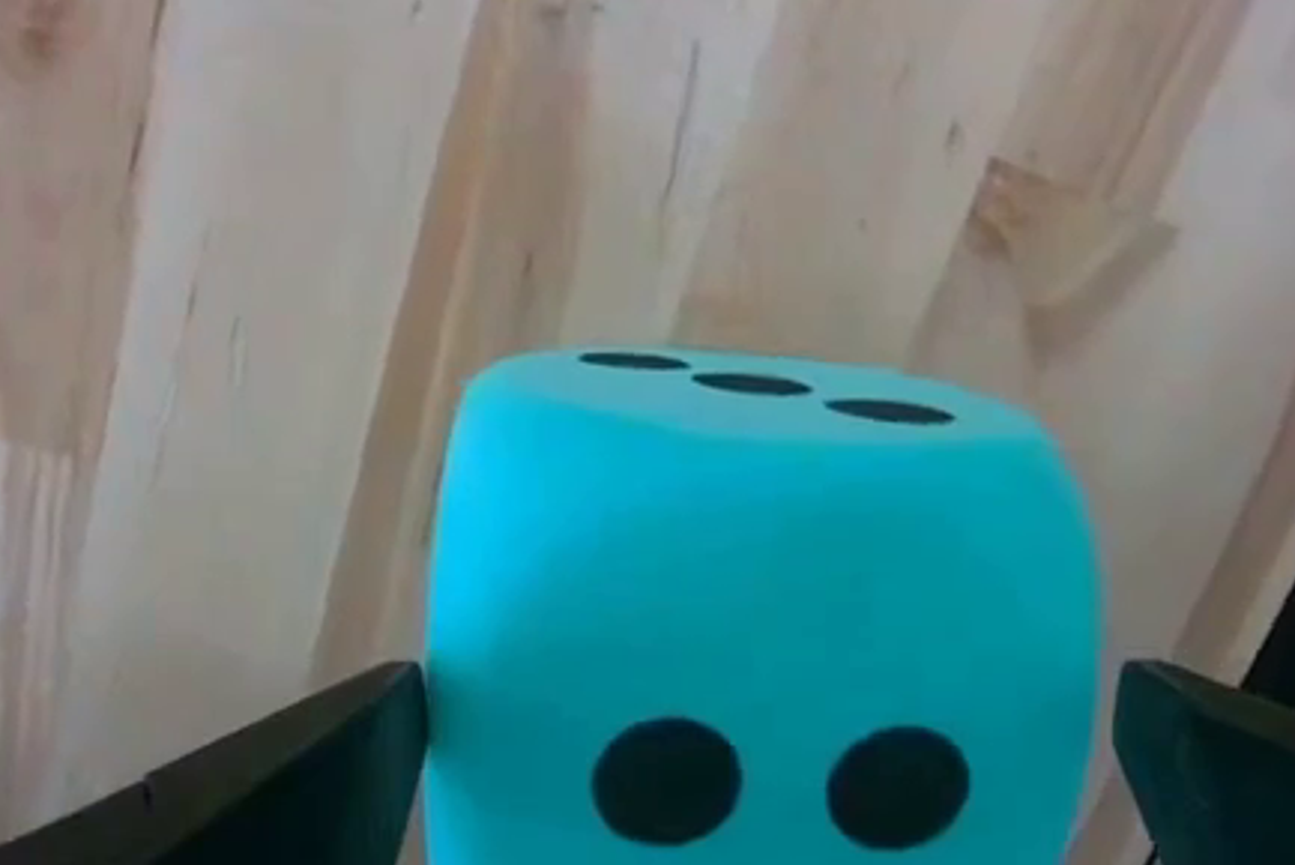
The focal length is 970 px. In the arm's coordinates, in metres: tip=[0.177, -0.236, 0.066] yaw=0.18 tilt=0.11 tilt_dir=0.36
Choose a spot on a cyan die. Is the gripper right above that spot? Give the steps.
Cyan die: at (764, 588)
Where the gripper would land: (780, 694)
Gap right in the picture: about -0.004 m
Gap up in the picture: about 0.014 m
Picture right, in the arm's axes = (cos(yaw), sin(yaw)) = (cos(0.18), sin(0.18)) = (0.984, 0.179)
Picture up, in the arm's axes = (-sin(yaw), cos(yaw)) = (-0.179, 0.984)
Move = gap right * picture right + gap up * picture up = -0.004 * (0.984, 0.179) + 0.014 * (-0.179, 0.984) = (-0.006, 0.013) m
New position = tip + move = (0.177, -0.236) + (-0.006, 0.013) = (0.171, -0.223) m
Distance to move = sqrt((-0.006)^2 + 0.013^2) = 0.014 m
Lined up (within 0.02 m)? 0.014 < 0.02, so yes
